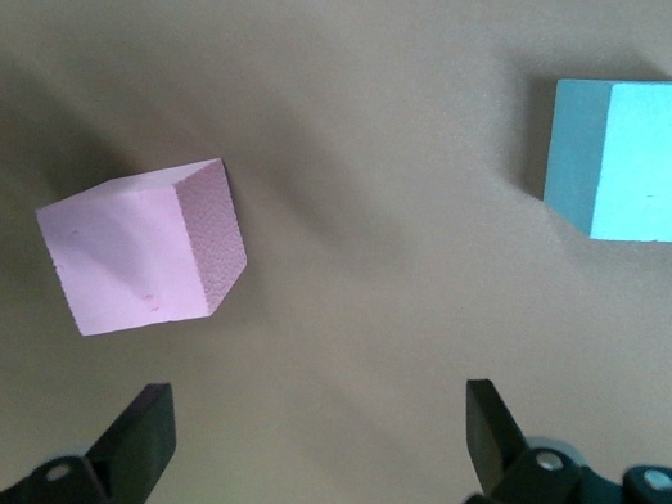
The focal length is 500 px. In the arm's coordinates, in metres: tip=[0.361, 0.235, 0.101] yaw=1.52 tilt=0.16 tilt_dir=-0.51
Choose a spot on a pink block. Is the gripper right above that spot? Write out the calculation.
Pink block: at (147, 248)
Where the gripper would land: (345, 268)
Gap right in the picture ≈ -0.075 m
Gap up in the picture ≈ 0.031 m
Picture right, in the arm's axes = (cos(yaw), sin(yaw)) = (cos(1.52), sin(1.52)) = (0.051, 0.999)
Picture up, in the arm's axes = (-sin(yaw), cos(yaw)) = (-0.999, 0.051)
Move = gap right · picture right + gap up · picture up = -0.075 · (0.051, 0.999) + 0.031 · (-0.999, 0.051) = (-0.035, -0.073) m
Goal = tip + move = (0.361, 0.235) + (-0.035, -0.073) = (0.326, 0.162) m
Distance to move = √((-0.035)² + (-0.073)²) = 0.081 m
Lined up (within 0.02 m)? 0.081 ≥ 0.02, so no
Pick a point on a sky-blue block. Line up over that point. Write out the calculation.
Sky-blue block: at (654, 160)
Where the gripper would land: (345, 268)
Gap right in the picture ≈ 0.122 m
Gap up in the picture ≈ 0.068 m
Picture right, in the arm's axes = (cos(yaw), sin(yaw)) = (cos(1.52), sin(1.52)) = (0.051, 0.999)
Picture up, in the arm's axes = (-sin(yaw), cos(yaw)) = (-0.999, 0.051)
Move = gap right · picture right + gap up · picture up = 0.122 · (0.051, 0.999) + 0.068 · (-0.999, 0.051) = (-0.062, 0.125) m
Goal = tip + move = (0.361, 0.235) + (-0.062, 0.125) = (0.299, 0.360) m
Distance to move = √((-0.062)² + 0.125²) = 0.140 m
Lined up before moving (within 0.02 m)? 0.140 ≥ 0.02, so no
